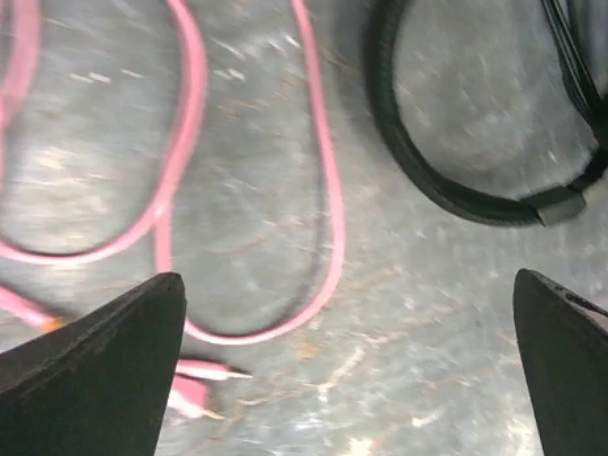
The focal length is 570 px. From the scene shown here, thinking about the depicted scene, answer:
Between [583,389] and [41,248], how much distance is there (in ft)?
0.810

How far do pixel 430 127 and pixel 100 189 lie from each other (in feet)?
0.553

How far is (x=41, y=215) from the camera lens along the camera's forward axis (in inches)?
10.68

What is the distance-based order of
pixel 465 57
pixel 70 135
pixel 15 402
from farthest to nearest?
1. pixel 465 57
2. pixel 70 135
3. pixel 15 402

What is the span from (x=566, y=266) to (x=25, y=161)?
0.304 metres

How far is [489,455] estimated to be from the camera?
367mm

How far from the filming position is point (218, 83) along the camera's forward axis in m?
0.271

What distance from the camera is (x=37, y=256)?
27.4 centimetres

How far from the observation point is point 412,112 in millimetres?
295

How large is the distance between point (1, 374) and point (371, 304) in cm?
24.6

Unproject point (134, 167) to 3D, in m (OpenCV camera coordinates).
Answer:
(-0.079, -0.029, 0.274)

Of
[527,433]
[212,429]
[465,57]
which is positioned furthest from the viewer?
[527,433]

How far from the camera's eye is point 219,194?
11.24 inches

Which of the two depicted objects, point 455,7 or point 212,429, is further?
point 212,429

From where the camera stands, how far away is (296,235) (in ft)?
0.982

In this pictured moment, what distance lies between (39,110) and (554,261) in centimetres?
29.2

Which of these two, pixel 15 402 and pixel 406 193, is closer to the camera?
pixel 15 402

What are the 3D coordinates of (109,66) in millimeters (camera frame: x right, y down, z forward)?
(-86, -73, 260)

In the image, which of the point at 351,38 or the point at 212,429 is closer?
the point at 351,38

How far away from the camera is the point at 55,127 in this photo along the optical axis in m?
0.262

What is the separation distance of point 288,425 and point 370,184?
0.146m

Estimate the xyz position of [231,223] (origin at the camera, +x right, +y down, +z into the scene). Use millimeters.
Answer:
(-36, -2, 291)

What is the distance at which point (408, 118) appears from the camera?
29.5 cm
